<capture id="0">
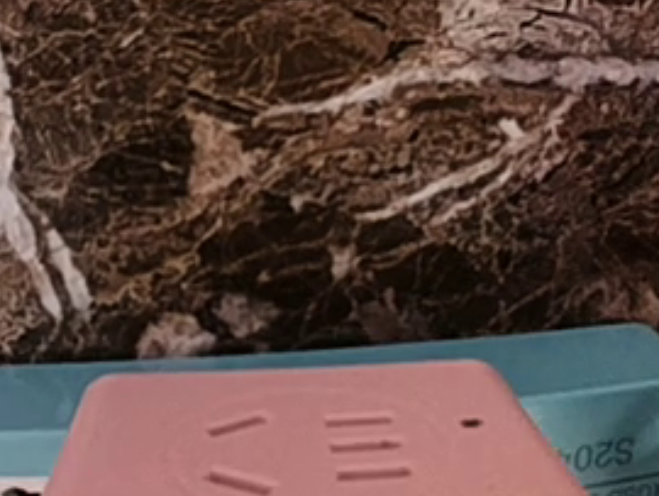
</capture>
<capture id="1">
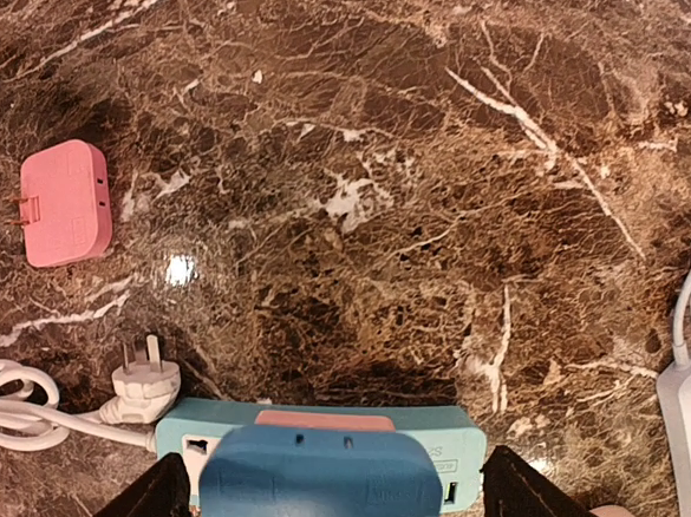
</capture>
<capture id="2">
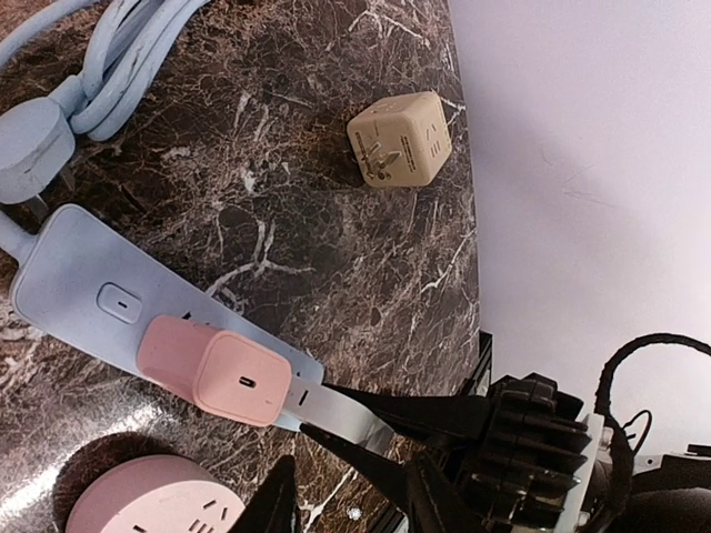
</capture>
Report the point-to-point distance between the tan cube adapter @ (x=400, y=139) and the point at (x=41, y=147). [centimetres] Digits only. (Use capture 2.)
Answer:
21.1
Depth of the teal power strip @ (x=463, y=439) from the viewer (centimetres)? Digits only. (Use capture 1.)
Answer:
17.2
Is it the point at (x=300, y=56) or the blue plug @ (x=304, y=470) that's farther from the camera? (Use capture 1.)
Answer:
point at (x=300, y=56)
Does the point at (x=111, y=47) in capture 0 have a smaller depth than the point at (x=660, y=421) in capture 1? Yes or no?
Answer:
yes
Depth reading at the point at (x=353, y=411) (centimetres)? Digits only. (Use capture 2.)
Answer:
15.0
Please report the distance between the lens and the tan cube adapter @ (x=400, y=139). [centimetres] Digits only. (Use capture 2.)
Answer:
24.6
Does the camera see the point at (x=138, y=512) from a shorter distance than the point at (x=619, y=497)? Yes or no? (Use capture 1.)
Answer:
yes
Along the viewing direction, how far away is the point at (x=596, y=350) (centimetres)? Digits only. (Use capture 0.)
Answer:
14.4
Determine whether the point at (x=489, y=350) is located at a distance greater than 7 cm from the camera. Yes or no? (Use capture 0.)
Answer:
yes
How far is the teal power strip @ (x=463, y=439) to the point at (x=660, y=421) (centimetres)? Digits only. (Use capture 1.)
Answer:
17.7
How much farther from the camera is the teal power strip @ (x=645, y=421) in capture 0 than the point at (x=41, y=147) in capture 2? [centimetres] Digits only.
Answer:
3.9
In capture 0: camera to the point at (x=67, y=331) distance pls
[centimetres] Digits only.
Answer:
14.7
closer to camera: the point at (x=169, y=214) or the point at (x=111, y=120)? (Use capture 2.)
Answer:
point at (x=111, y=120)
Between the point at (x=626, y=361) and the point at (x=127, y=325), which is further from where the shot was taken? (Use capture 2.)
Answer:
point at (x=626, y=361)
